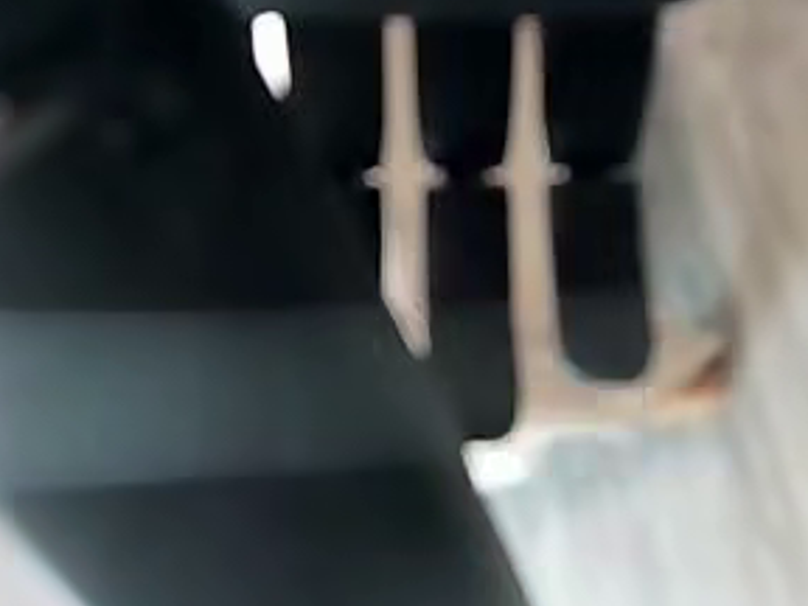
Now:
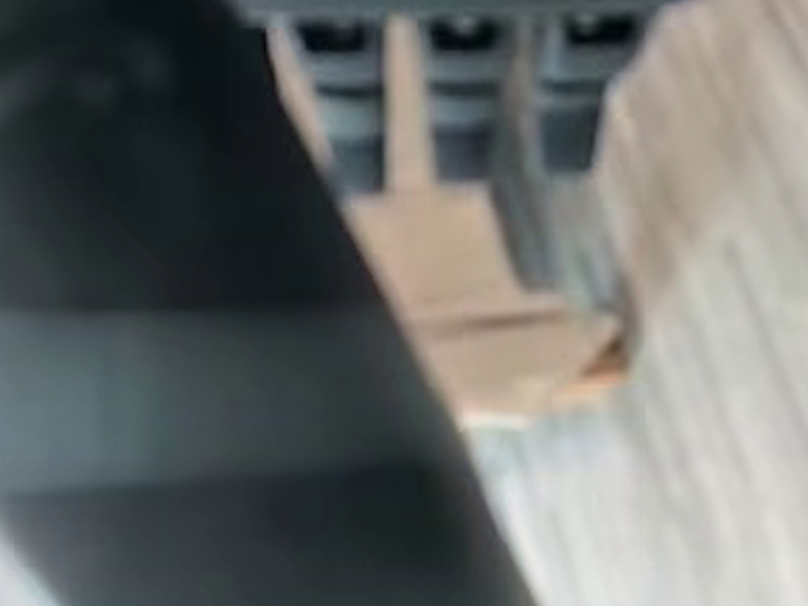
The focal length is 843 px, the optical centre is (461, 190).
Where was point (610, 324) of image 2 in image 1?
[713, 339]
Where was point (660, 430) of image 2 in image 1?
[760, 448]
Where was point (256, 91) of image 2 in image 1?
on the gripper
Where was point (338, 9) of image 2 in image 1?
on the gripper
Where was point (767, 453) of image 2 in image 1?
out of view
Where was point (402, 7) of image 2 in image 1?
on the gripper
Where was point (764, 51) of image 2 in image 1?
out of view
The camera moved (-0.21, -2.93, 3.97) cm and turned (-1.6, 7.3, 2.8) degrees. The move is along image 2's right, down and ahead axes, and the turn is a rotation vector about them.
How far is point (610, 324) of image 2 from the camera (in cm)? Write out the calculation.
In image 1: (713, 339)
Lens distortion: small
Corrected for the turn = (713, 339) rotated by (1.6, -7.3, -2.8) degrees = (605, 301)
Shift in y = 301 - 324 = -23 px
Pixels from centre = 301 - 190 = 111 px
Depth = (focal length * move down - pixels from centre * move ahead) / shift = (843 * (-2.93) - 111 * 3.97) / (-23) = (-2469.99 - 440.67) / (-23) = -2910.66 / (-23) = 126.6 cm
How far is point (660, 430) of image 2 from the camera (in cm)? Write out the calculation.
In image 1: (760, 448)
Lens distortion: small
Corrected for the turn = (760, 448) rotated by (1.6, -7.3, -2.8) degrees = (653, 402)
Shift in y = 402 - 430 = -28 px
Pixels from centre = 402 - 190 = 212 px
Depth = (focal length * move down - pixels from centre * move ahead) / shift = (843 * (-2.93) - 212 * 3.97) / (-28) = (-2469.99 - 841.64) / (-28) = -3311.63 / (-28) = 118.3 cm
